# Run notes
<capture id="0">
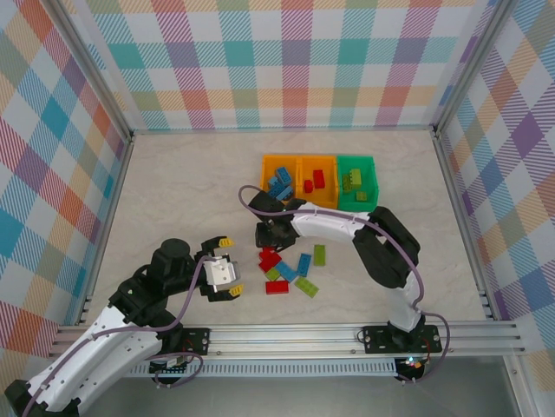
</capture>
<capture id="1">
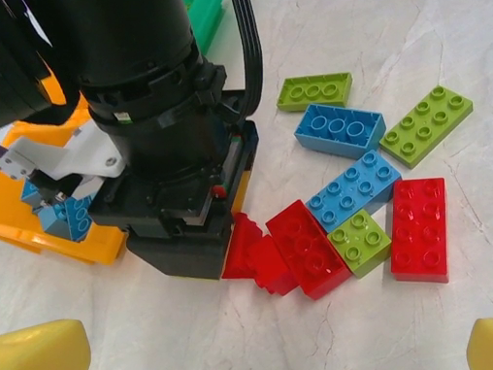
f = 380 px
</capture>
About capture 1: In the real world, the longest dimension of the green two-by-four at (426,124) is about 64 millimetres.
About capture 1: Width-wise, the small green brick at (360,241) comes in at 31 millimetres.
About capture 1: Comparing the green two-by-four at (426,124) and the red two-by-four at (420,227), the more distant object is the green two-by-four.
